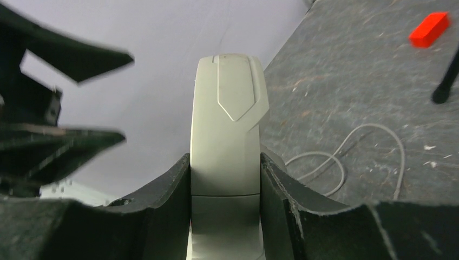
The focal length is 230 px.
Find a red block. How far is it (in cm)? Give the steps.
Position in the image: (426, 33)
Edge pixels: (422, 21), (438, 37)
Apparent size = sqrt((438 - 422)^2 + (37 - 21)^2) = 23 px
Real size: about 3.7 cm
Distance from the camera = focal length * real size / apparent size = 230 * 3.7 / 23 = 37.0 cm
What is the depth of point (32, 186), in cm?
19.1
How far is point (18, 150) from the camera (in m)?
0.17
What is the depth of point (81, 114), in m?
0.65
